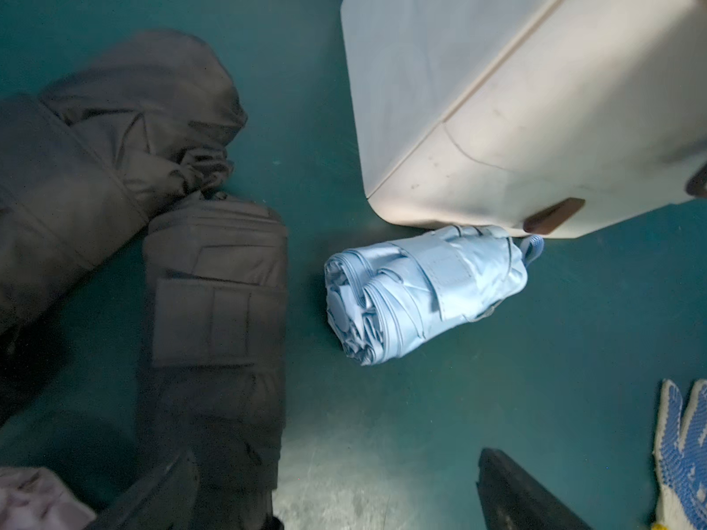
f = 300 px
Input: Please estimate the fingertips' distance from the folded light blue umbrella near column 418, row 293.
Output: 8.3 centimeters.
